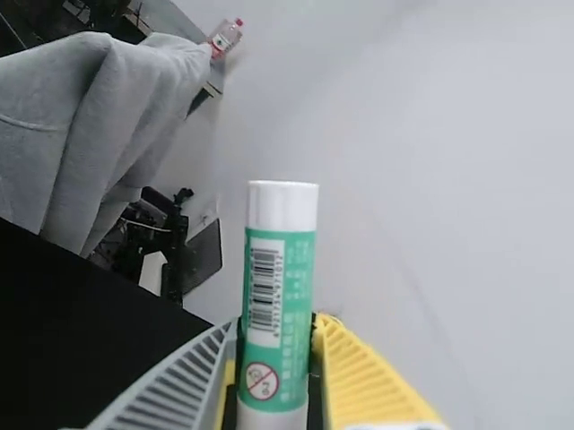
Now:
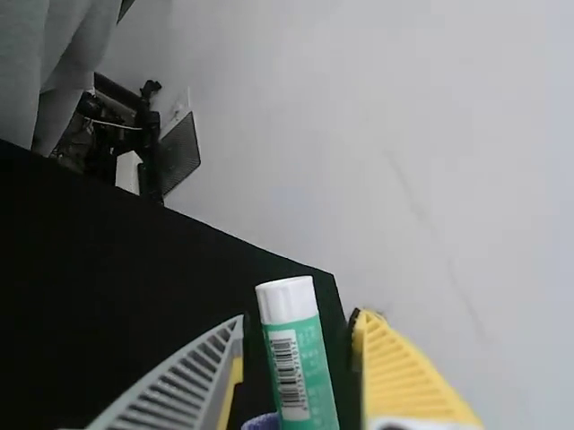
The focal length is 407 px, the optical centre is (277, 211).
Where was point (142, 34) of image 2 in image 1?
[182, 149]
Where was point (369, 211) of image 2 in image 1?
[379, 326]
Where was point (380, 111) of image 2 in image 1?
[390, 232]
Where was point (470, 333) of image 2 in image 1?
out of view
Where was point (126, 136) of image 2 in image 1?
[156, 237]
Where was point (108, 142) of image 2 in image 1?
[138, 242]
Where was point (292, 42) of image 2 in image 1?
[313, 166]
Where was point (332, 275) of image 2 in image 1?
hidden
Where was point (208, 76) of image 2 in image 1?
[236, 189]
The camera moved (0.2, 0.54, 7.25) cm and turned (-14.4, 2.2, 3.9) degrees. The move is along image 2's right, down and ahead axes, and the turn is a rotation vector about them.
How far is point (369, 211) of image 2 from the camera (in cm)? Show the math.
Match in image 1: (379, 326)
Lens distortion: small
Without the rotation = (379, 326) rotated by (14.4, -2.2, -3.9) degrees = (363, 214)
Shift in x = 363 − 369 = -6 px, too small to triangulate
Estimated depth ≈ 76.6 cm
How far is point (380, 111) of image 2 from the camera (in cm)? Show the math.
Match in image 1: (390, 232)
Lens distortion: small
Without the rotation = (390, 232) rotated by (14.4, -2.2, -3.9) degrees = (373, 122)
Shift in y = 122 − 111 = 11 px
Pixels from centre = 122 − 211 = -89 px
Depth = (focal length × move down − pixels from centre × move ahead) ÷ shift = (407 × 0.54 − (-89) × 7.25) ÷ 11 = (219.78 − (-645.25)) ÷ 11 = 865.03 ÷ 11 = 78.6 cm
